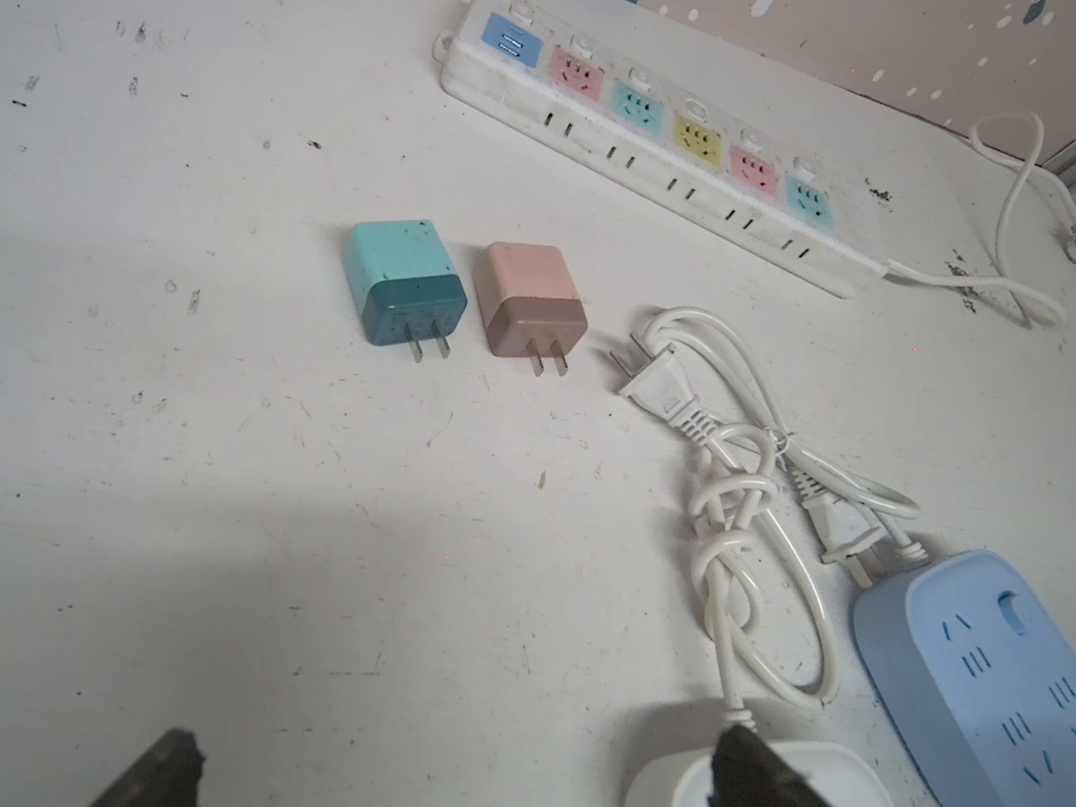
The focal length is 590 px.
how far away is the white square socket block at (773,197) from the light blue socket block at (1000,713) ~272 millimeters
What does the white square socket block at (773,197) measure lengthwise? I'd guess 292 millimeters.
Which one is less deep in the scene, the white square socket block at (773,197) or the light blue socket block at (1000,713)? The light blue socket block, I think.
